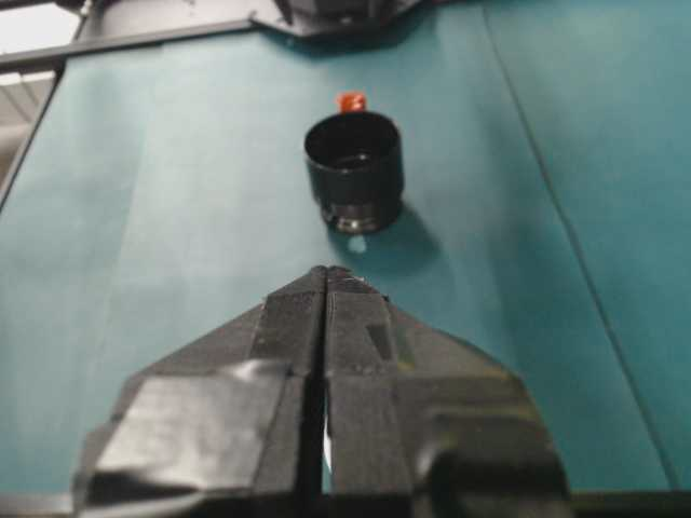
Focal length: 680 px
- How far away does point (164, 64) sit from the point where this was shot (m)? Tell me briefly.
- I'd say 0.740 m.
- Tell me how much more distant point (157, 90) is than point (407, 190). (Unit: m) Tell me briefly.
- Point (157, 90) sits 0.164 m further back.
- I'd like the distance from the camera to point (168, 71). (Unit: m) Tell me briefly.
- About 0.727 m from the camera.
